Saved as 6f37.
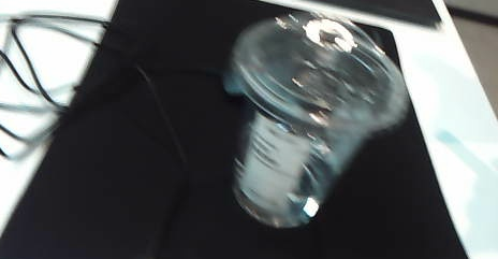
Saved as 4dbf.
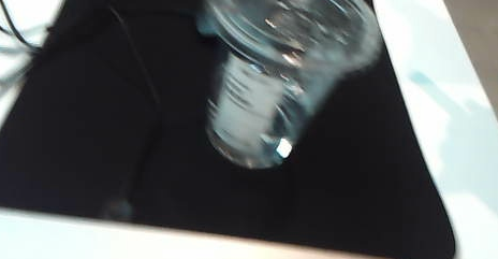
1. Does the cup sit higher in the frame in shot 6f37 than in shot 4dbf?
no
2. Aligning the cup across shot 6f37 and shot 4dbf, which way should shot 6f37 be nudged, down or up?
up
